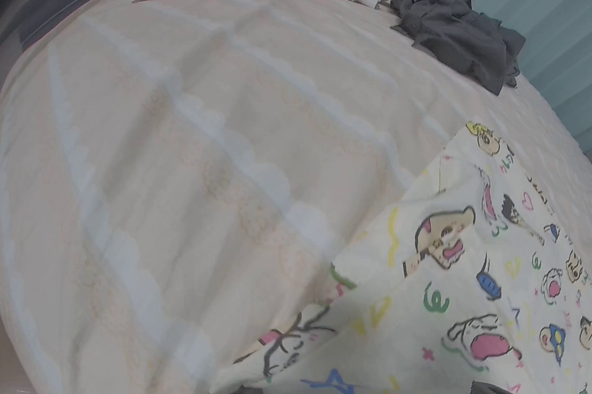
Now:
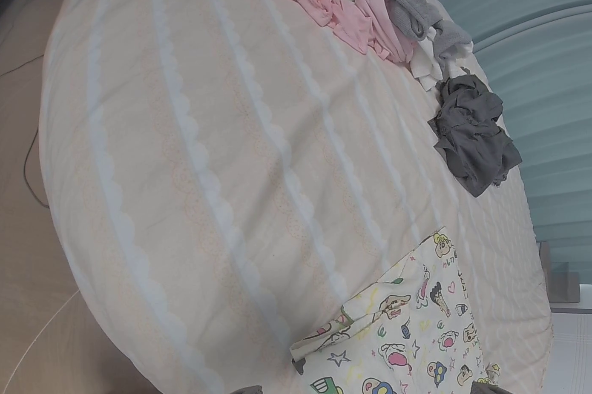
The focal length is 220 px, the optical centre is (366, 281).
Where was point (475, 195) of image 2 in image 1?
[495, 93]
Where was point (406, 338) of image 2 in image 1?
[495, 300]
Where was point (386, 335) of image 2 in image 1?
[452, 306]
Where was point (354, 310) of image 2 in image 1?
[359, 265]
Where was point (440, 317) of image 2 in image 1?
[532, 248]
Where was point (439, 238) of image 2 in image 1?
[477, 129]
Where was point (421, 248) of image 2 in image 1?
[455, 143]
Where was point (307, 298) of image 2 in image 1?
[237, 265]
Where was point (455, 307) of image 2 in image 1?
[544, 230]
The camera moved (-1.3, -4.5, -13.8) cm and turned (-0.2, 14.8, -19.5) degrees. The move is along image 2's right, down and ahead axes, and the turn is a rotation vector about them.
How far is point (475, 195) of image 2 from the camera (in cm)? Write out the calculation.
In image 1: (495, 93)
Lens distortion: too large to triangulate
Estimated depth: about 47.5 cm
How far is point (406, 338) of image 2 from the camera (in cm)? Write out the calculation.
In image 1: (495, 300)
Lens distortion: too large to triangulate
Estimated depth: about 29.5 cm
